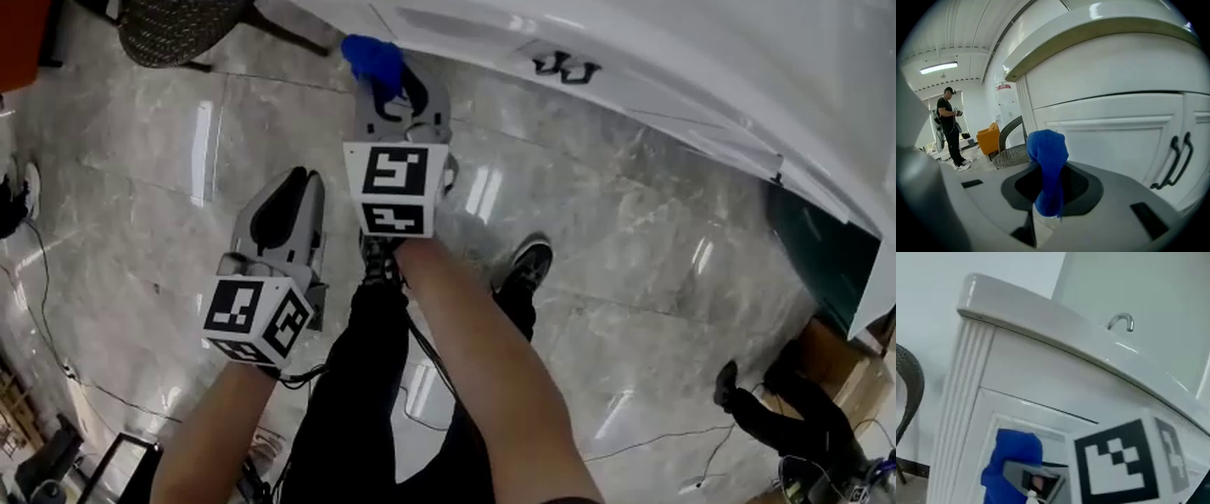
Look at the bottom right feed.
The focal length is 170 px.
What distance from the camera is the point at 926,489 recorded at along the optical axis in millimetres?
573

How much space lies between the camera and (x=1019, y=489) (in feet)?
0.525

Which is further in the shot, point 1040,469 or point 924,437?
point 924,437

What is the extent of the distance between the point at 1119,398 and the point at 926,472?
935mm

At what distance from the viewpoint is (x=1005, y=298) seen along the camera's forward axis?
21.2 centimetres

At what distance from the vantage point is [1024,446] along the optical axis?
0.668ft

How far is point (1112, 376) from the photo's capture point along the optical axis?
1.070ft

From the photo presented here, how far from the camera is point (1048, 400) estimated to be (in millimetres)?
289

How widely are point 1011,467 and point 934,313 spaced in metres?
0.701

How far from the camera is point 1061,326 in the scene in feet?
0.796

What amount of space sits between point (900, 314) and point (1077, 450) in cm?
82.2

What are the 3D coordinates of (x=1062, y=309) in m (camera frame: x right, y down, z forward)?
(0.014, -0.092, 0.241)

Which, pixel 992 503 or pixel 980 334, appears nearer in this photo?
pixel 992 503

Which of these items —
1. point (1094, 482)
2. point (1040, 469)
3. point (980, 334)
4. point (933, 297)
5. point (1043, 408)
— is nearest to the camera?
point (1094, 482)

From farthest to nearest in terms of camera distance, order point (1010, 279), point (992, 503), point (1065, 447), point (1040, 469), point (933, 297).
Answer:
point (1010, 279)
point (933, 297)
point (1065, 447)
point (992, 503)
point (1040, 469)

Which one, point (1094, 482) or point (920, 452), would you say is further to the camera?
point (920, 452)

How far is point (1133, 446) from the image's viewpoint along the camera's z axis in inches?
4.25

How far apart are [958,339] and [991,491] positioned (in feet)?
0.727

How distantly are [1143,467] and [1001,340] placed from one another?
0.228m

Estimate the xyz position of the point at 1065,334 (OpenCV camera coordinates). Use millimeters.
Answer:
(18, -59, 247)

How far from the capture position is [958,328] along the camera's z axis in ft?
0.732

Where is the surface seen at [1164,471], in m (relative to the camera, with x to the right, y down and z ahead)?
(0.070, 0.050, 0.091)

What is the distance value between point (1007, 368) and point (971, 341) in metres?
0.065
